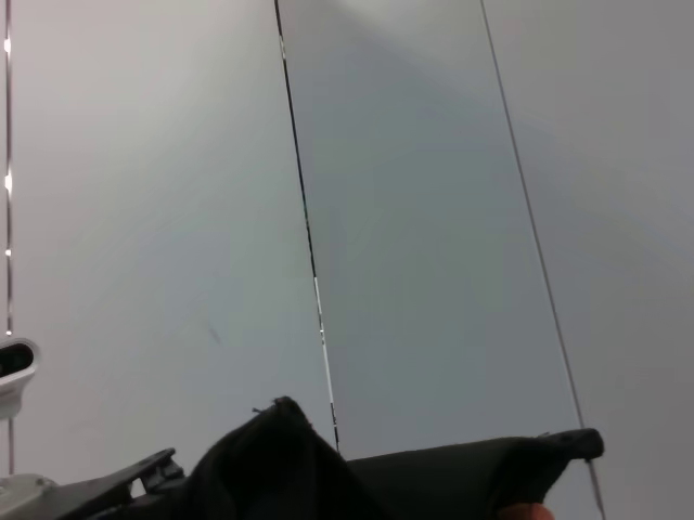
If you stretched a string from the spot at pixel (594, 211) straight to the spot at pixel (257, 386), how long would it be? Round it.
19 inches
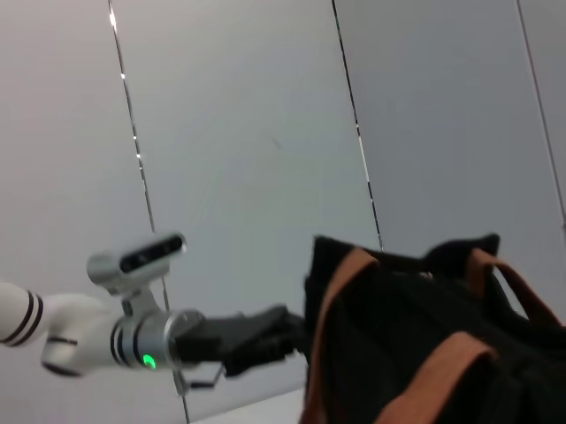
If you stretched a string from the spot at pixel (344, 201) straight to the spot at pixel (186, 269), how long would it be? Round it.
12 inches
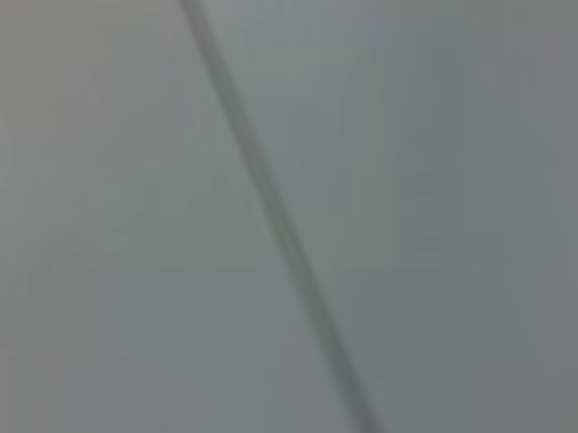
If you stretched a string from the spot at pixel (531, 315) straight to the spot at pixel (309, 50), how long would it be? Round it.
7 inches
